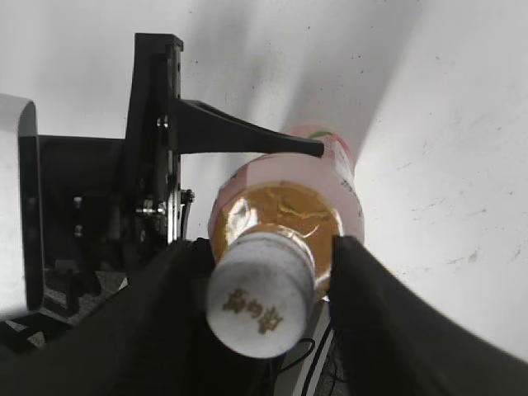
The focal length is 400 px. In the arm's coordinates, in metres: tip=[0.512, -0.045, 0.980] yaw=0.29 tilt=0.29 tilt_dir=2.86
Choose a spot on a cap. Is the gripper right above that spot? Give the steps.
Cap: at (262, 298)
Where the gripper would land: (262, 267)
Offset right in the image ~ 0.004 m
Offset up in the image ~ 0.001 m
Image right, in the arm's axes = (cos(yaw), sin(yaw)) = (cos(0.29), sin(0.29)) = (0.958, 0.286)
Image up, in the arm's axes = (-sin(yaw), cos(yaw)) = (-0.286, 0.958)
Move = offset right * image right + offset up * image up = 0.004 * (0.958, 0.286) + 0.001 * (-0.286, 0.958) = (0.004, 0.002) m
Target = tip + move = (0.512, -0.045) + (0.004, 0.002) = (0.516, -0.043) m
Distance to move = sqrt(0.004**2 + 0.002**2) = 0.004 m
Lined up (within 0.02 m)? 0.004 < 0.02, so yes
